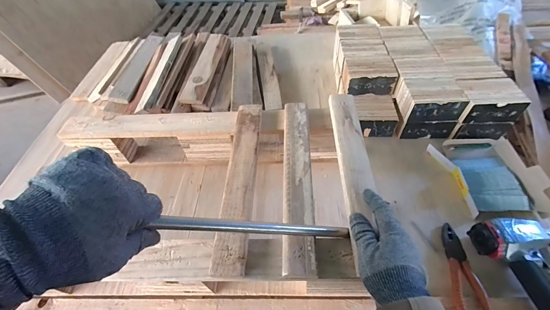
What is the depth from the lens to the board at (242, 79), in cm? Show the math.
Opposite edges: (237, 38), (236, 110)
Physical span parallel to the image plane ≈ 21.9 cm
Span in the image = √((237 − 236)² + (110 − 38)²) = 72 px
Focal length ≈ 260 px
Distance = focal length × physical span ÷ span in the image = 260 × 21.9 ÷ 72 = 79.1 cm
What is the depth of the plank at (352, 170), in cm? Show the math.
Opposite edges: (352, 96), (374, 228)
Physical span parallel to the image plane ≈ 23.8 cm
Span in the image = √((374 − 352)² + (228 − 96)²) = 134 px
Distance = focal length × physical span ÷ span in the image = 260 × 23.8 ÷ 134 = 46.2 cm
